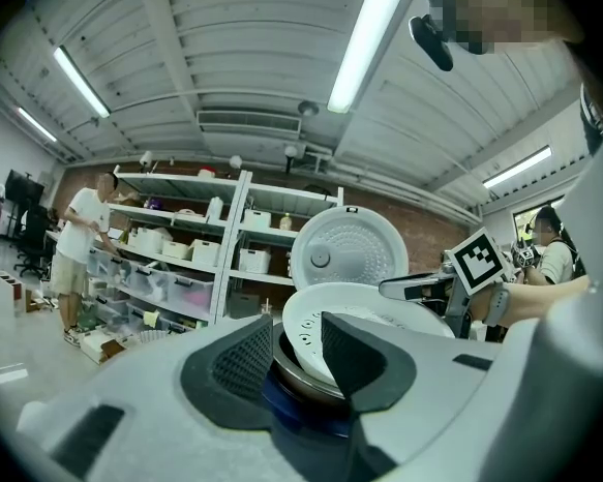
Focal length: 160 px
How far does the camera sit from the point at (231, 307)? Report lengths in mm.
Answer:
~1215 millimeters
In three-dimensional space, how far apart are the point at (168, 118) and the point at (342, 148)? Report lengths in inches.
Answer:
~100.4 inches
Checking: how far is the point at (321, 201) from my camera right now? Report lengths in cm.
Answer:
~154.3 centimeters
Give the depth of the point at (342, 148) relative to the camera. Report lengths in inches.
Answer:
~71.1 inches
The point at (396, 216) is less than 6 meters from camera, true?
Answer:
yes
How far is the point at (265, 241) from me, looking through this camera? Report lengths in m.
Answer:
~1.892 meters
